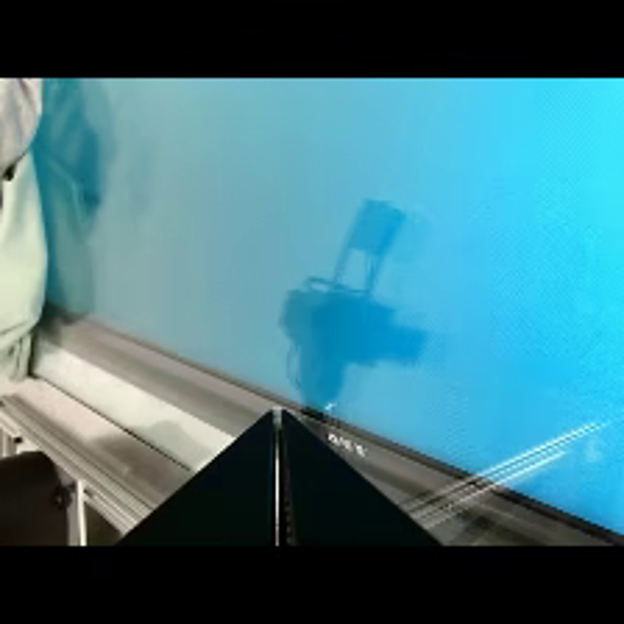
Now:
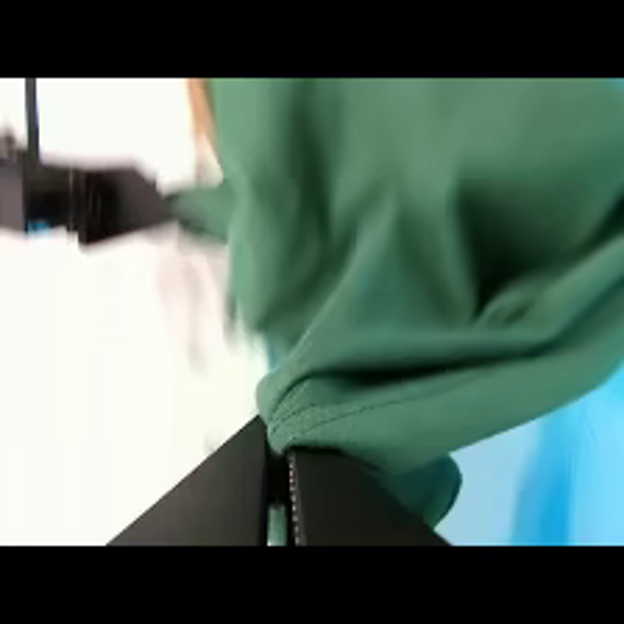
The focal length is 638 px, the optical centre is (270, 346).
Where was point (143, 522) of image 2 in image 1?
on the gripper
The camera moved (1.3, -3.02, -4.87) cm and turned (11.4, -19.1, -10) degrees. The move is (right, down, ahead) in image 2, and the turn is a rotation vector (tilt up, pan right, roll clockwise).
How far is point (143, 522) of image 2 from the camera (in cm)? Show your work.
In image 1: it moves with the camera, so can't triangulate
Depth by eye ≈ 13.0 cm
